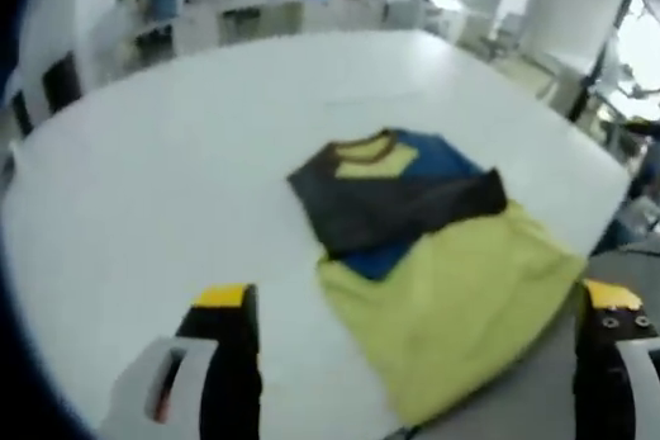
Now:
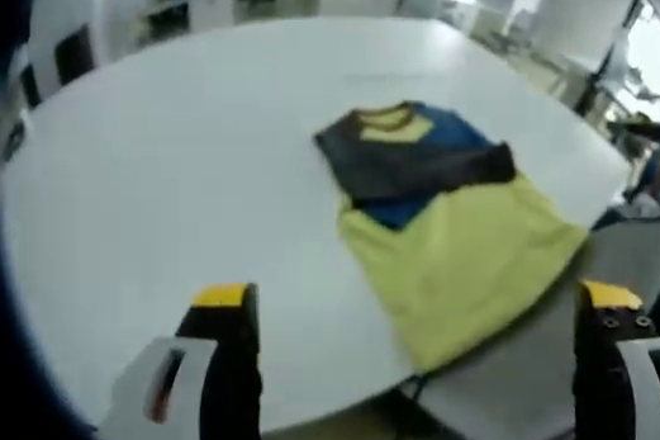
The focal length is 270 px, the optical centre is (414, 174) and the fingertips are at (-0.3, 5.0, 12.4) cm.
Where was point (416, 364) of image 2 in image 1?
[404, 419]
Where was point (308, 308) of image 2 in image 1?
[289, 368]
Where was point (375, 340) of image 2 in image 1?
[360, 397]
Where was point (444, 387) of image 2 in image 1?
out of view
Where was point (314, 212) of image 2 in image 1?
[291, 264]
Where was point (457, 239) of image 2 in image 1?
[445, 282]
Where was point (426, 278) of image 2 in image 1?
[413, 331]
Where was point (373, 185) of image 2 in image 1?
[350, 232]
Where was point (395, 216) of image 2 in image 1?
[376, 265]
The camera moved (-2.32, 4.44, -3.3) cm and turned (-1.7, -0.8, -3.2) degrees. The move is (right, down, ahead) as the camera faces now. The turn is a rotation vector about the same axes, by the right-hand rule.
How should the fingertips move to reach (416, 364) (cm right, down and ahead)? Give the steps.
Match in image 1: (404, 419)
Lens distortion: too large to triangulate
Estimated depth ≈ 22.8 cm
Right of the camera ≈ 0.2 cm
Down from the camera ≈ 19.6 cm
From the fingertips = (right, down, depth) − fingertips = (0.2, 19.6, 22.8) − (-0.3, 5.0, 12.4) = (0.5, 14.6, 10.4) cm
Between the fingers? no
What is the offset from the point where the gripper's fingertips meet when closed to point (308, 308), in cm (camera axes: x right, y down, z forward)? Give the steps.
Match in image 1: (289, 368)
Lens distortion: too large to triangulate
Estimated depth ≈ 24.6 cm
Right of the camera ≈ -11.3 cm
Down from the camera ≈ 14.3 cm
From the fingertips = (right, down, depth) − fingertips = (-11.3, 14.3, 24.6) − (-0.3, 5.0, 12.4) = (-11.0, 9.3, 12.2) cm
Between the fingers? no
